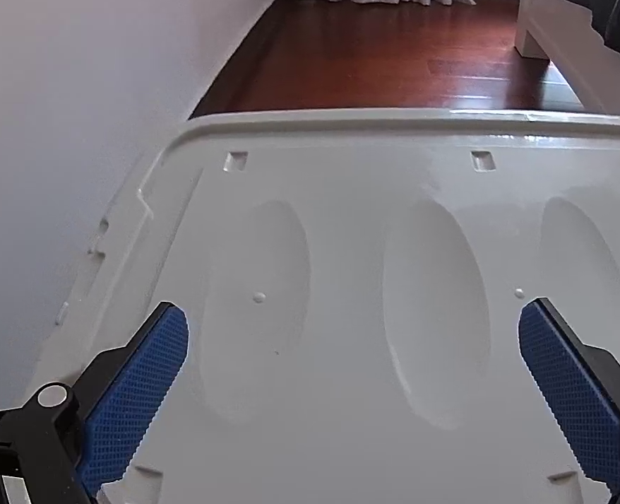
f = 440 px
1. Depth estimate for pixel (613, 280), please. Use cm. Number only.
26.2
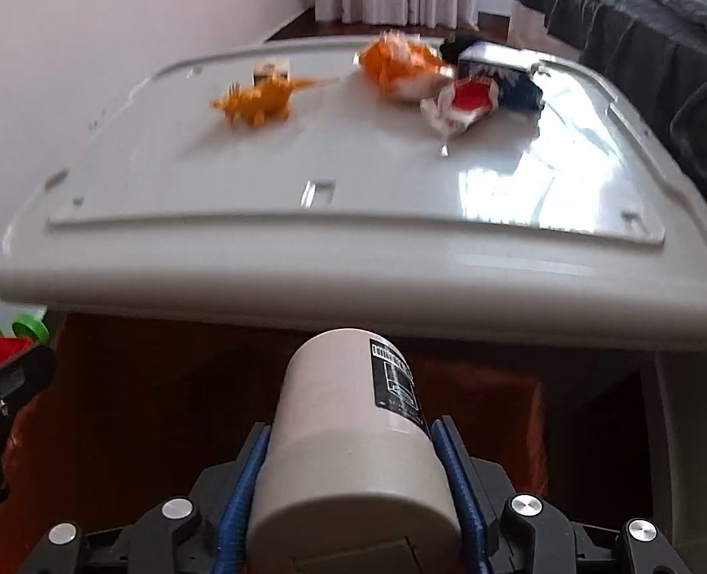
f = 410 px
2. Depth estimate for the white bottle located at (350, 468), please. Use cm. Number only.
7.4
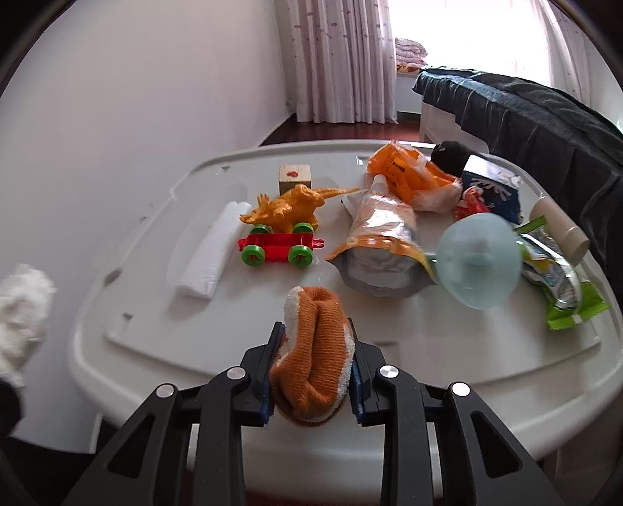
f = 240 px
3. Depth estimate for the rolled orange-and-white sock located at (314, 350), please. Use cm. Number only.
7.9
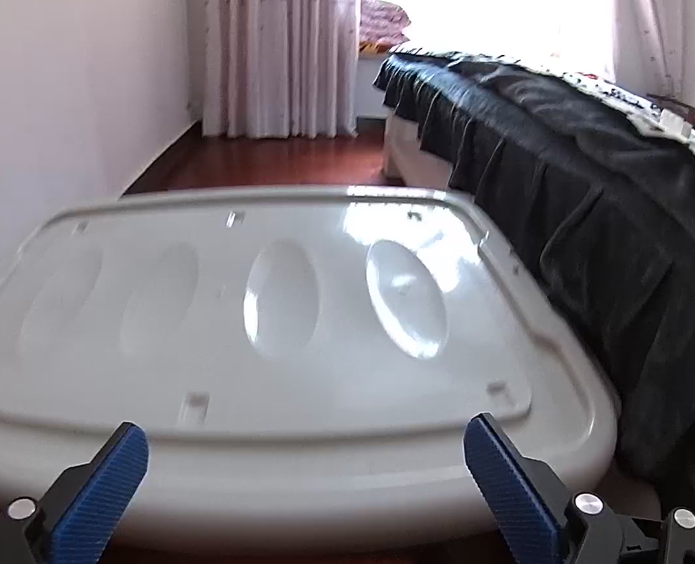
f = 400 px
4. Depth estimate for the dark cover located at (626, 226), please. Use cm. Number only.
30.9
